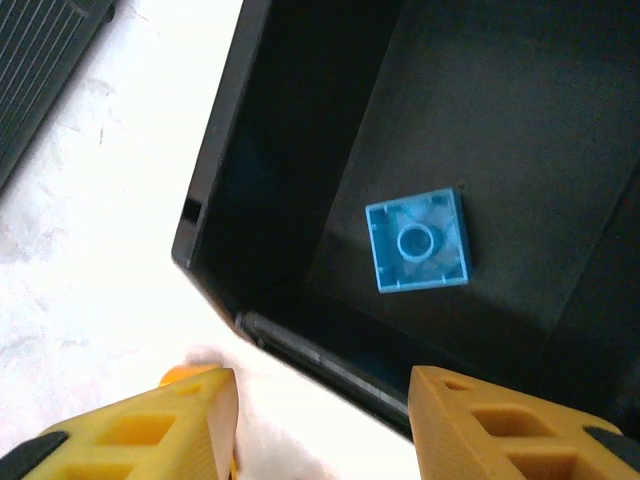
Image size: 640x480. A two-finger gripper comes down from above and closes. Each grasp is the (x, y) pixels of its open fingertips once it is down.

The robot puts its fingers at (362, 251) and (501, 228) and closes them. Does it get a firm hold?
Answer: No

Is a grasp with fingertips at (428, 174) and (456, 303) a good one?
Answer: Yes

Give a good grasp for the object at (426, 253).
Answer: [[414, 181], [435, 302]]

